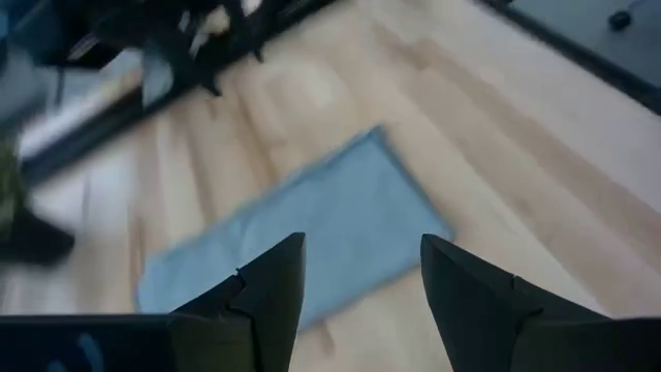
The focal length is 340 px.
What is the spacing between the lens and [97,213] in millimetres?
440

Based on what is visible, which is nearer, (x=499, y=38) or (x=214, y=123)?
(x=499, y=38)

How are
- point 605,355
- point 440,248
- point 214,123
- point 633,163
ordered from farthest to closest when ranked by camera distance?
point 214,123
point 633,163
point 440,248
point 605,355

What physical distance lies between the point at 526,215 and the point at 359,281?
0.142 metres

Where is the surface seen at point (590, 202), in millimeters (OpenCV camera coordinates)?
(194, 10, 249)

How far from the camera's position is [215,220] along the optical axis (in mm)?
365

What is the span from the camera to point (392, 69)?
15.17 inches

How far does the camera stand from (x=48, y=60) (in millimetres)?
230

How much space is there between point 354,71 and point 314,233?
210 mm

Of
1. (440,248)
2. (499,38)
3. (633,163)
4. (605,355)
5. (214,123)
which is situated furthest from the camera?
(214,123)

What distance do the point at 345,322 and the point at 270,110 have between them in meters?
0.275

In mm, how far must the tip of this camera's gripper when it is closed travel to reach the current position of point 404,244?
180

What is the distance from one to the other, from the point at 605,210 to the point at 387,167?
0.171 metres

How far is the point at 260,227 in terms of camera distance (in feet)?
1.110

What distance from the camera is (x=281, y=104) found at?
1.386 ft

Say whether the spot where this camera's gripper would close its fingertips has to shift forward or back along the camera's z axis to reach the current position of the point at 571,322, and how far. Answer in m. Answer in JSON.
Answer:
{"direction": "back", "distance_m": 0.057}

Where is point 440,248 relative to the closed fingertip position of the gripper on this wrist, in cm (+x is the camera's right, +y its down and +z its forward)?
(1.9, -0.3, -1.8)

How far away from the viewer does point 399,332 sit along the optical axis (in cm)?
25.1

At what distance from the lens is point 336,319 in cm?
27.0

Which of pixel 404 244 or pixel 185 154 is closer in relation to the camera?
pixel 404 244

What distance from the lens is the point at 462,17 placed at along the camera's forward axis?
1.273 ft

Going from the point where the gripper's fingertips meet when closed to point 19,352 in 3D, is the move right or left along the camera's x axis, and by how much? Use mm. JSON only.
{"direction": "left", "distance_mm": 44}

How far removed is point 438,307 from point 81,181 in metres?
0.567

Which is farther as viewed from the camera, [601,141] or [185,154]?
[185,154]

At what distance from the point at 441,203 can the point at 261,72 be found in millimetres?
318

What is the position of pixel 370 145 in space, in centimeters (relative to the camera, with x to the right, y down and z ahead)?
(3.7, -4.5, 34.1)

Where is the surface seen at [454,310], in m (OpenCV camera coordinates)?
(0.030, 0.030, 0.082)
